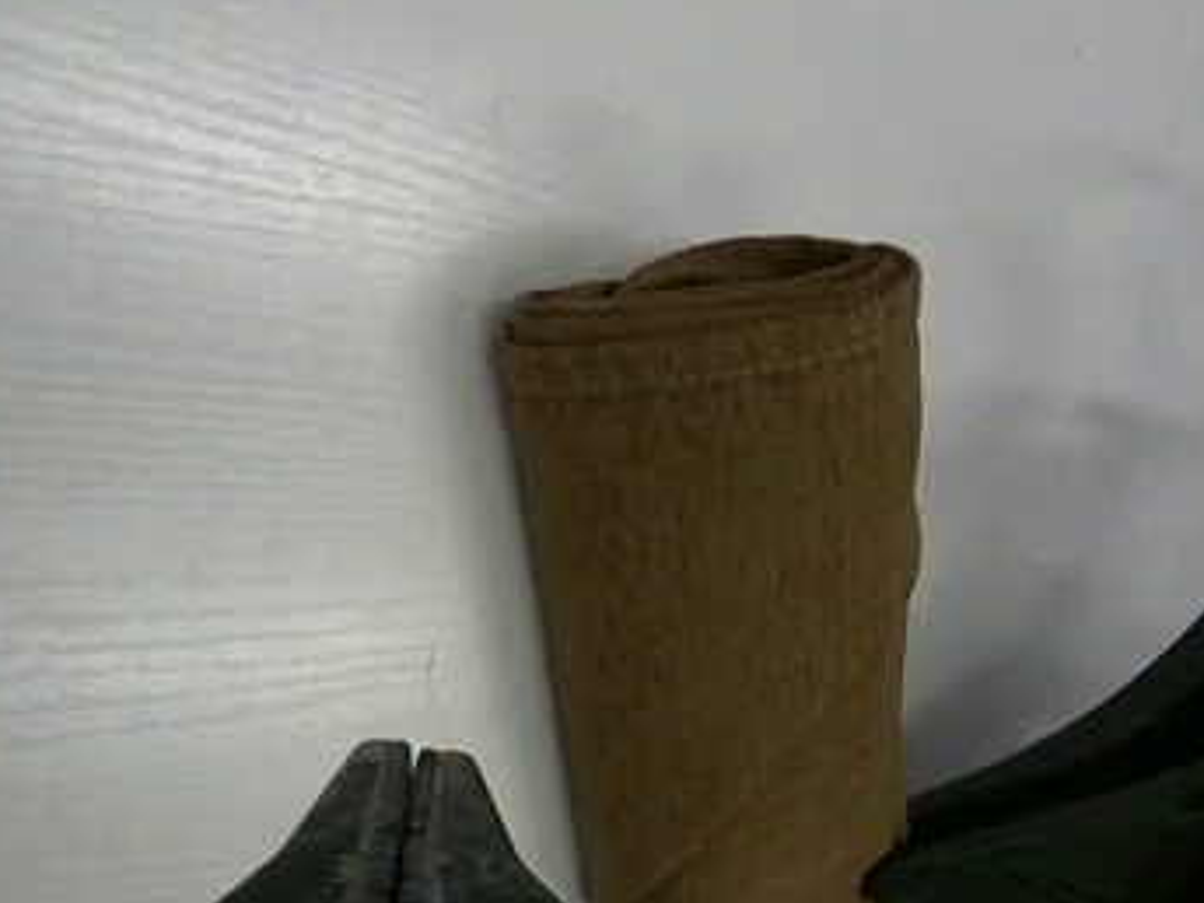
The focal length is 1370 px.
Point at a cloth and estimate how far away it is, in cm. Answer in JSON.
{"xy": [712, 407], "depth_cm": 25.6}
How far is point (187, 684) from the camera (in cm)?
25.9
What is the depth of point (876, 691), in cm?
30.1
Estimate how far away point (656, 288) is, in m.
0.271
